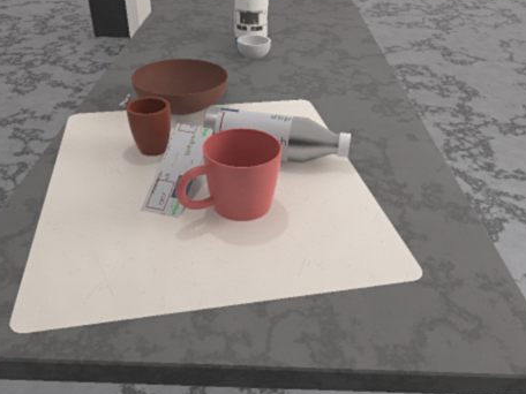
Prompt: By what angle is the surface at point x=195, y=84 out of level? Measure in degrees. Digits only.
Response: 40

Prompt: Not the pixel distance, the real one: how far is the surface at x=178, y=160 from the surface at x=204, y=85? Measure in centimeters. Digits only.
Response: 25.8

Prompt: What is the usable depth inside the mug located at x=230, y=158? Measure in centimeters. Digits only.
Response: 7.1

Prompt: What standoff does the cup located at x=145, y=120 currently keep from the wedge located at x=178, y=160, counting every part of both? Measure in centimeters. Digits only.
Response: 2.1

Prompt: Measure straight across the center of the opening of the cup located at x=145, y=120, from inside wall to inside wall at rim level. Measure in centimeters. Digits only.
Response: 4.6

